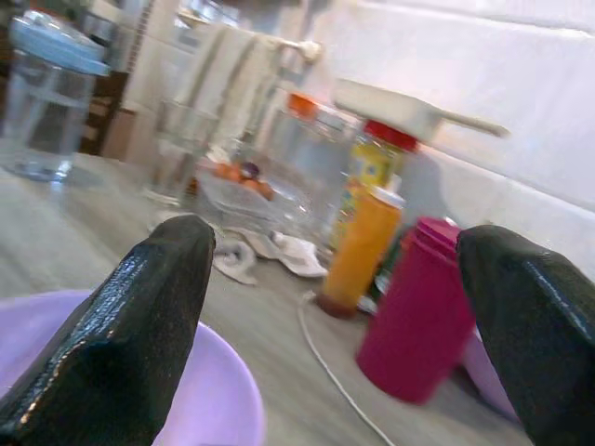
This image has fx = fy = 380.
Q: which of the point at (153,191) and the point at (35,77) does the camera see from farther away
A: the point at (153,191)
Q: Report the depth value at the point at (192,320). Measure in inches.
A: 3.3 inches
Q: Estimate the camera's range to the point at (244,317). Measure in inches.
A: 14.6 inches
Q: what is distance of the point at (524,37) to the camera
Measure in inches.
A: 23.9 inches
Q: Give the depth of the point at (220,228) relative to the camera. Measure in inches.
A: 20.8 inches
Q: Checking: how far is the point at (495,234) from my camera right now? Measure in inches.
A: 3.4 inches
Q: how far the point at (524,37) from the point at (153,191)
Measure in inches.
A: 25.1 inches
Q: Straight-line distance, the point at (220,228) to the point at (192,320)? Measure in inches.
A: 17.8 inches
